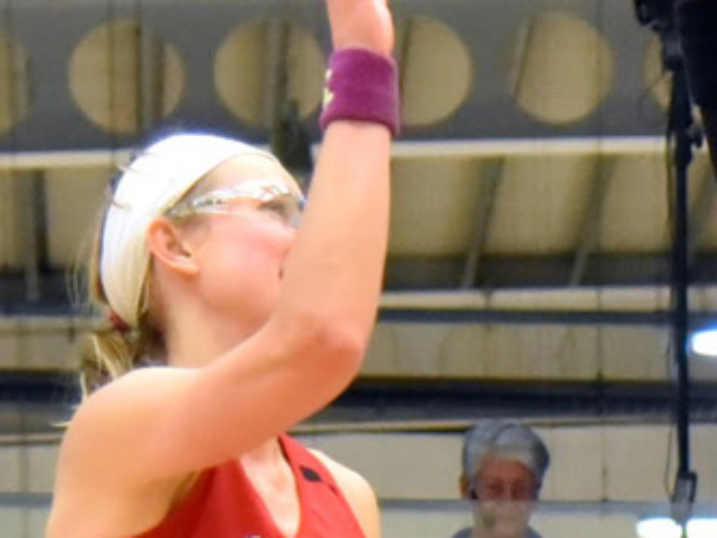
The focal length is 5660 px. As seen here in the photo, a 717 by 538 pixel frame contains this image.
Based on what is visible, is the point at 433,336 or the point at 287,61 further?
the point at 433,336

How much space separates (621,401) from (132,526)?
2473cm

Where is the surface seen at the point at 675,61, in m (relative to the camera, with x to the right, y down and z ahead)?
(0.79, -0.52, 14.18)

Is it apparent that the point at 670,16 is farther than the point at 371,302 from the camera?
Yes

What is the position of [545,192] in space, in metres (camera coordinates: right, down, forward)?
(1.10, -0.45, 33.12)

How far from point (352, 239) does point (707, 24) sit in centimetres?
111

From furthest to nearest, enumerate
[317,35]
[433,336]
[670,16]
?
[433,336], [317,35], [670,16]

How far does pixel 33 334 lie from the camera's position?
112ft

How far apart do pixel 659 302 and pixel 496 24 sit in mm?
5884

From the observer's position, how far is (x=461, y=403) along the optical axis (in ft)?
97.0

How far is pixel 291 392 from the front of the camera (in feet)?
15.0

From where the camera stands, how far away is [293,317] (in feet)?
15.0

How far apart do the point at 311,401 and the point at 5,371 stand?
24309 millimetres

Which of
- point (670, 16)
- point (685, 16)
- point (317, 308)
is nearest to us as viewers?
point (317, 308)

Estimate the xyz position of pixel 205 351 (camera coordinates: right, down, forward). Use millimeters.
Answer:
(-138, 75, 5101)

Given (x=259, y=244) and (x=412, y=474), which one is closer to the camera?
(x=259, y=244)

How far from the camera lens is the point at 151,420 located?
4.73 m

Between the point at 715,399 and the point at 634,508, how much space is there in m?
19.0

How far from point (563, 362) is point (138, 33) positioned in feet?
22.1

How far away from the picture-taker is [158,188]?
516cm

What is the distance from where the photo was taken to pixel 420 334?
113ft

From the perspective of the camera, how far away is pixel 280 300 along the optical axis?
4602mm

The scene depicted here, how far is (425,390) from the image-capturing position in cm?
2930
